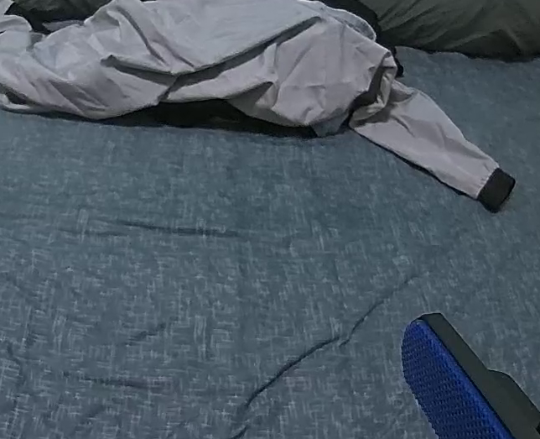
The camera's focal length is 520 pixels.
What is the distance between the spot at (x=162, y=328) and the spot at (x=10, y=29), measured point to point? In m, please. Roughly is fine. Return JSON.
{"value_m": 0.65}
Depth check: is the spot at (x=523, y=321) in front of the spot at (x=10, y=29) from the camera's point of view? Return JSON.
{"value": true}
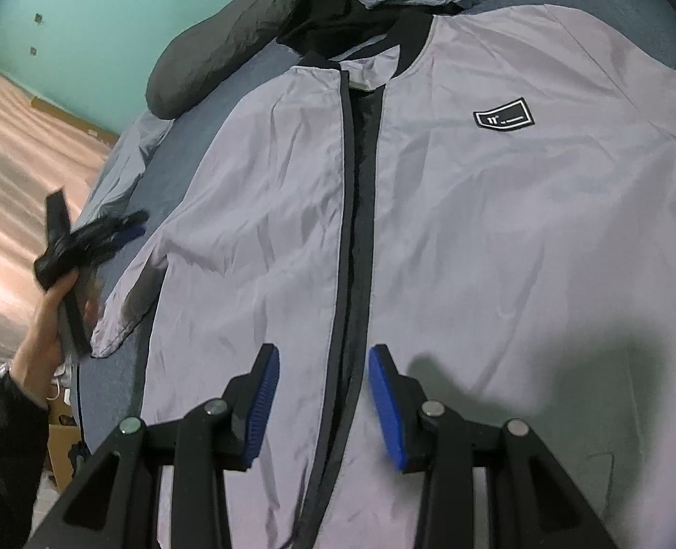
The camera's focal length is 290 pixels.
What is the distance between the spot at (x=278, y=70) and the spot at (x=183, y=154), measured point to point? In m, please. Roughly is fine. Return JSON.
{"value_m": 0.34}
Depth check: is the spot at (x=122, y=137) in front of the spot at (x=490, y=277) from the camera's point of view? Return JSON.
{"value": false}
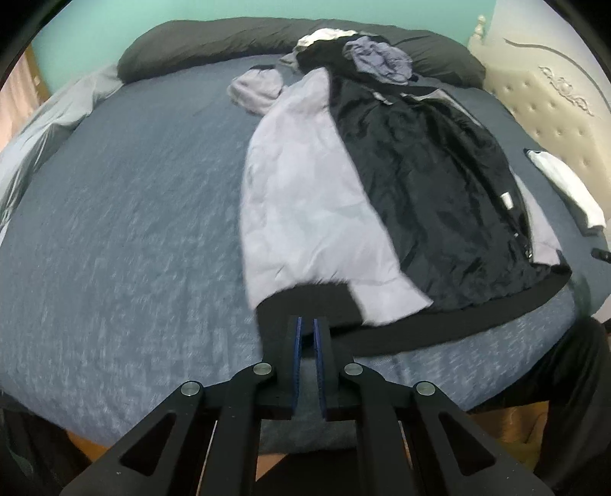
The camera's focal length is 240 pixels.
What is the distance between the spot at (x=340, y=443) and the spot at (x=297, y=80), measured point to point? In m, please. Roughly is fine. Return JSON.
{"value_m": 0.81}
Depth check: is the spot at (x=340, y=443) in front of the spot at (x=297, y=80) from the camera's point of view? Return JSON.
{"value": true}
